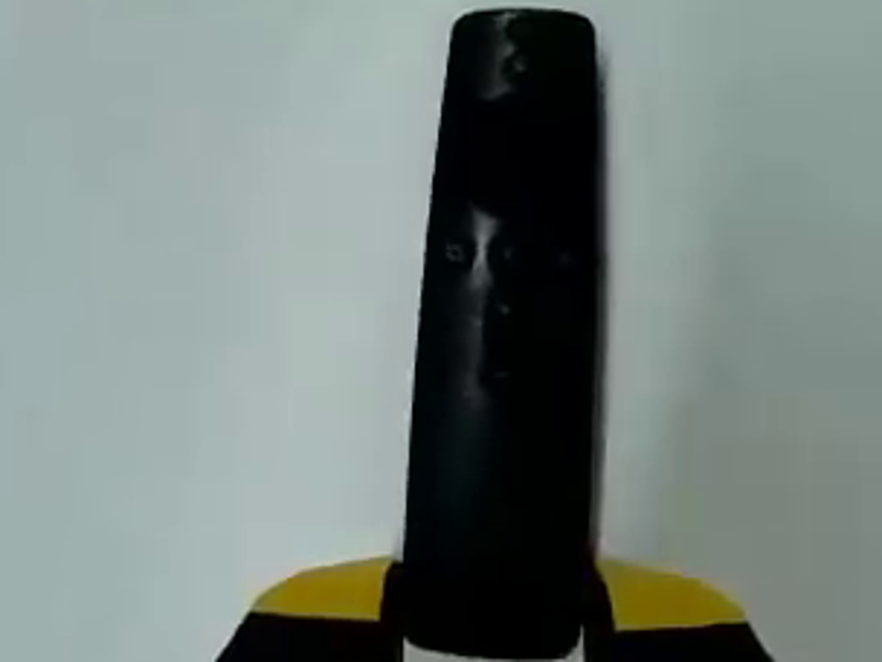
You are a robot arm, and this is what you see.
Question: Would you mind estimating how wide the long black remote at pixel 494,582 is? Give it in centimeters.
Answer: 4

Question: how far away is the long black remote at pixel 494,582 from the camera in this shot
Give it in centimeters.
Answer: 11

